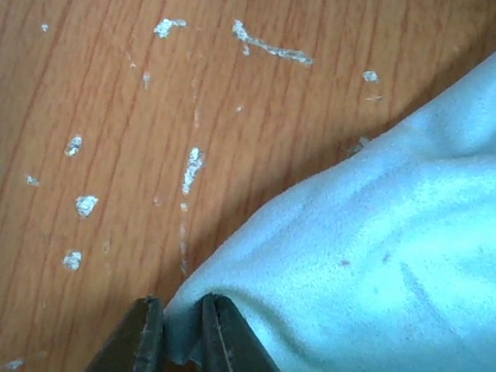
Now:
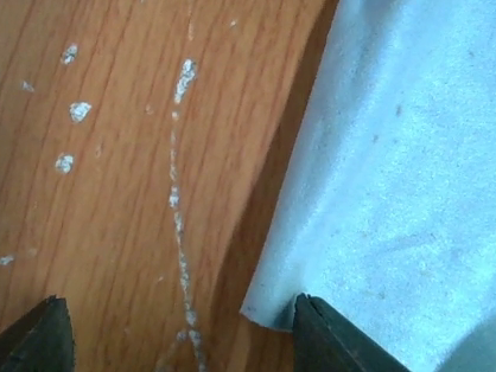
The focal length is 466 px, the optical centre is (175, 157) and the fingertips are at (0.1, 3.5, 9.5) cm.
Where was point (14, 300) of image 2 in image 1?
out of view
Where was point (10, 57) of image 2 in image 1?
[13, 150]
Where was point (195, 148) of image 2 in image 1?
[205, 240]
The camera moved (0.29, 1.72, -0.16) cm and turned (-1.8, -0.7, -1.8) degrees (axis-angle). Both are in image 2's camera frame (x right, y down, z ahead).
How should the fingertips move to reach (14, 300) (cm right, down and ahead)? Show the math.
Same point in image 1: out of view, so can't triangulate
Depth by eye ≈ 9.9 cm
Right of the camera = (x - centre x) × depth / focal length = (14 - 175) × 9.9 / 466 = -3.4 cm
Down from the camera = (y - centre y) × depth / focal length = (300 - 157) × 9.9 / 466 = 3.0 cm
Offset = (right, down, depth) - fingertips = (-3.4, 3.0, 9.9) - (0.1, 3.5, 9.5) = (-3.5, -0.5, 0.4) cm
Would closing now pinch that exact spot? maybe
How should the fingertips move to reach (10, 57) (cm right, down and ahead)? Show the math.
Same point in image 1: (13, 150)
Lens distortion: small
With the camera's turn undone = (13, 150) rotated by (1.8, 0.7, 1.8) degrees = (20, 130)
Parallax in y = 130 - 57 = 73 px
Pixels from centre = 130 - 157 = -27 px
Depth = (focal length × move down - pixels from centre × move ahead) / parallax = (466 × 1.72 - (-27) × (-0.16)) / 73 = (801.52 - 4.32) / 73 = 797.2 / 73 = 10.9 cm
Right of the camera = (x - centre x) × depth / focal length = (10 - 175) × 10.9 / 466 = -3.9 cm
Down from the camera = (y - centre y) × depth / focal length = (57 - 157) × 10.9 / 466 = -2.3 cm
Offset = (right, down, depth) - fingertips = (-3.9, -2.3, 10.9) - (0.1, 3.5, 9.5) = (-4.0, -5.8, 1.4) cm
Would closing now pinch that exact spot? no
